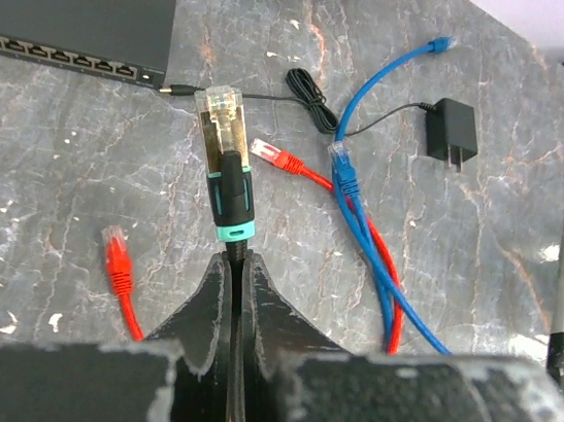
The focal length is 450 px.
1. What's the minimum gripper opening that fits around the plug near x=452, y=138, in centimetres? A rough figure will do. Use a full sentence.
A grasp on the plug near x=452, y=138 requires a jaw opening of about 4 centimeters.
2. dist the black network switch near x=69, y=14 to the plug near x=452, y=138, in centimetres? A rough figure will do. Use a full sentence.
The segment joining the black network switch near x=69, y=14 and the plug near x=452, y=138 has a length of 32 centimeters.
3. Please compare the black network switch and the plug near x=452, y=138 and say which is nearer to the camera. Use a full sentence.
Between the plug near x=452, y=138 and the black network switch, the nearer to the camera turns out to be the black network switch.
